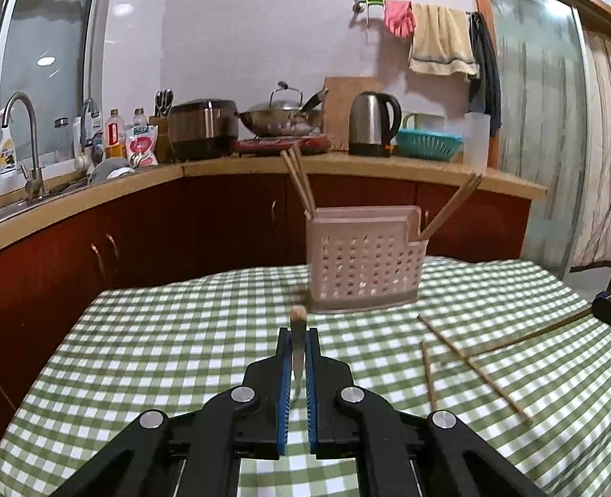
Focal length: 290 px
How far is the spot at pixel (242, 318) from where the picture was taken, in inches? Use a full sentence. The estimated depth of the spot at pixel (242, 318) from the camera is 16.5 in.
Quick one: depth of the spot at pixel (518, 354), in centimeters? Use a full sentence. From the viewpoint of this photo, the spot at pixel (518, 354) is 31.1 cm away.
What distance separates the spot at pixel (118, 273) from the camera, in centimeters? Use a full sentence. The spot at pixel (118, 273) appears at a camera distance of 63.4 cm.
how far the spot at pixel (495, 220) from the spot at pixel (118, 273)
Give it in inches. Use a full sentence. Measured point to point, the spot at pixel (495, 220) and the spot at pixel (118, 273) are 40.5 in apart.
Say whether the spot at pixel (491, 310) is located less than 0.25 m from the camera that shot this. Nope
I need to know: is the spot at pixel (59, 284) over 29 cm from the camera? Yep
